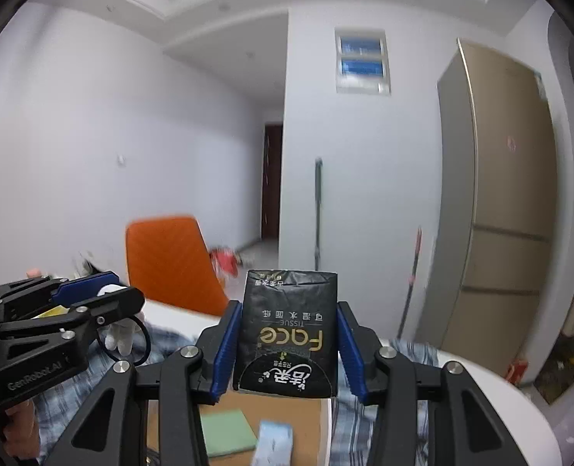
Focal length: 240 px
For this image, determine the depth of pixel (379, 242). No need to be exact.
I'd say 1.29 meters.

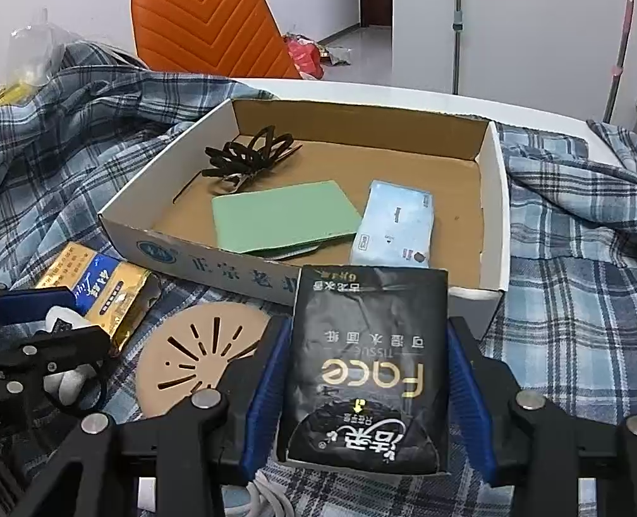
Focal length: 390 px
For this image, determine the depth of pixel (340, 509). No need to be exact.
I'd say 0.14 meters.

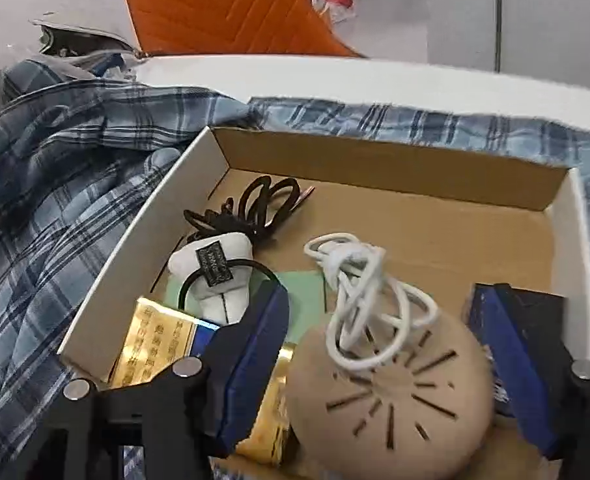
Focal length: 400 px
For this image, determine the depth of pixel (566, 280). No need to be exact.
I'd say 0.17 meters.

